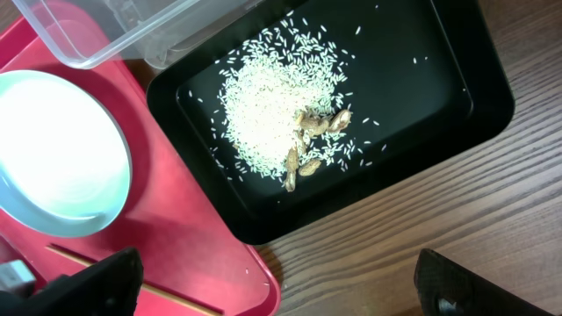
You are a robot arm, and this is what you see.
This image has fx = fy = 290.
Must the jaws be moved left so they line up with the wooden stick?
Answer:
Yep.
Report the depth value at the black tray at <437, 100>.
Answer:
About 265 mm.
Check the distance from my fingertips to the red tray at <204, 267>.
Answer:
Close to 286 mm.
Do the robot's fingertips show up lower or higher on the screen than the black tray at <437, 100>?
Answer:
In the photo, the robot's fingertips appear lower than the black tray at <437, 100>.
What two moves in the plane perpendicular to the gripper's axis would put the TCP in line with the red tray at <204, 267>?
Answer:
Move 92 mm to the left and 195 mm down.
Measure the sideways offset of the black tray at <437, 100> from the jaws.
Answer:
Close to 148 mm to the right.
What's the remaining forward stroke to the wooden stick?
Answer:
That'd be 186 mm.
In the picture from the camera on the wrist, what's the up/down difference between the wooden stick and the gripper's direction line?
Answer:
Move 234 mm down.
